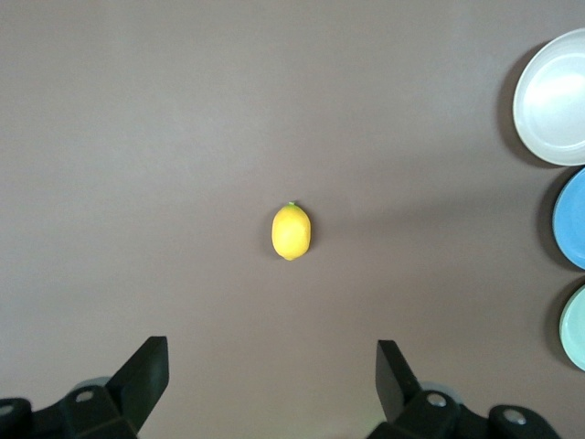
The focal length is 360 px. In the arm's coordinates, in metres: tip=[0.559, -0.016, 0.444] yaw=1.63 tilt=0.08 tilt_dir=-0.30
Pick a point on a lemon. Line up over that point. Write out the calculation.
Lemon: at (291, 224)
Where the gripper would land: (295, 223)
Offset right in the picture ≈ -0.007 m
Offset up in the picture ≈ -0.003 m
Picture right, in the arm's axes = (cos(yaw), sin(yaw)) = (cos(1.63), sin(1.63)) = (-0.059, 0.998)
Picture up, in the arm's axes = (-sin(yaw), cos(yaw)) = (-0.998, -0.059)
Move = offset right × picture right + offset up × picture up = -0.007 × (-0.059, 0.998) + (-0.003) × (-0.998, -0.059) = (0.003, -0.007) m
Goal = tip + move = (0.559, -0.016) + (0.003, -0.007) = (0.562, -0.023) m
Distance to move = √(0.003² + (-0.007)²) = 0.008 m
Already lined up (within 0.02 m)? 0.008 < 0.02, so yes
